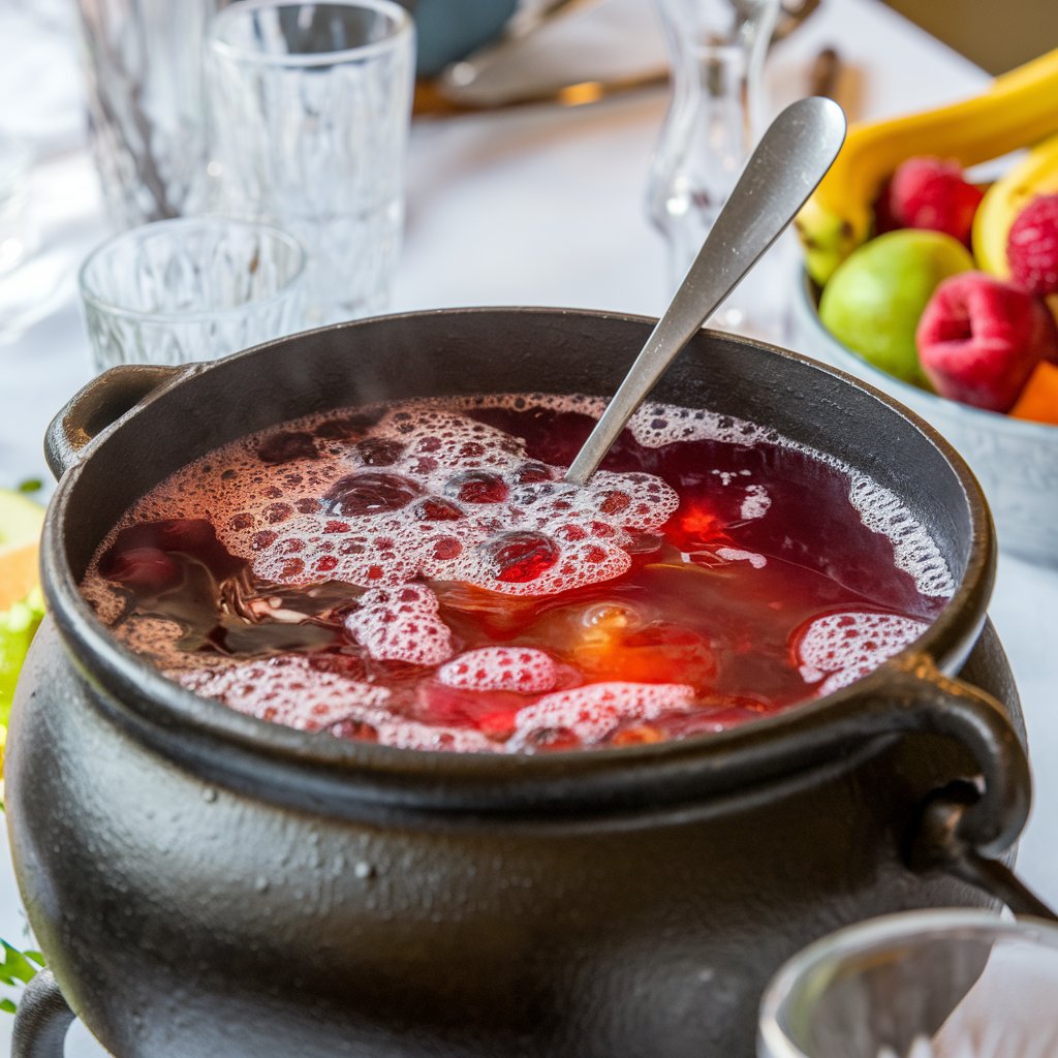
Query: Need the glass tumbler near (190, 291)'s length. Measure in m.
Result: 0.085 m.
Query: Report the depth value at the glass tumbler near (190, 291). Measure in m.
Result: 0.879 m.
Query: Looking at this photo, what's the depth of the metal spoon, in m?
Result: 0.669 m.
